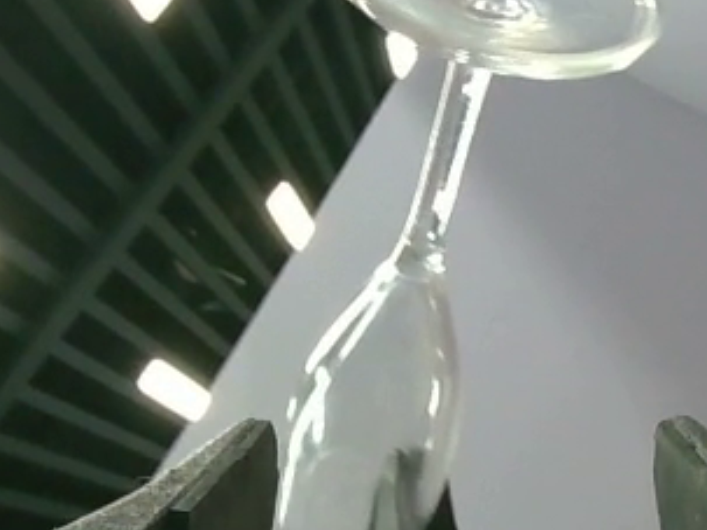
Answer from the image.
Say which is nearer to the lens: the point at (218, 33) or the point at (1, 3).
The point at (1, 3)
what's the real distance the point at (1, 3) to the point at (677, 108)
1.90 metres
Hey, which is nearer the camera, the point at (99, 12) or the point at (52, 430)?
The point at (99, 12)
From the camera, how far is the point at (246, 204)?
3.26 metres
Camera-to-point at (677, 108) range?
0.91 metres
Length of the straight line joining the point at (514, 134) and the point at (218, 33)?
2.09 metres
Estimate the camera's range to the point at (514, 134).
0.94 metres
